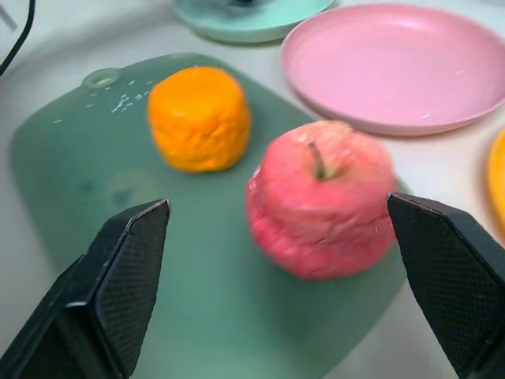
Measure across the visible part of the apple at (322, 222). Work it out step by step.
Actual size ≈ 7.8 cm
Edges: (322, 121), (322, 279)
Apparent size = 279 - 121 = 158 px
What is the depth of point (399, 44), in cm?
31.7
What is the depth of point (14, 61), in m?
0.36
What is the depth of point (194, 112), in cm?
18.8
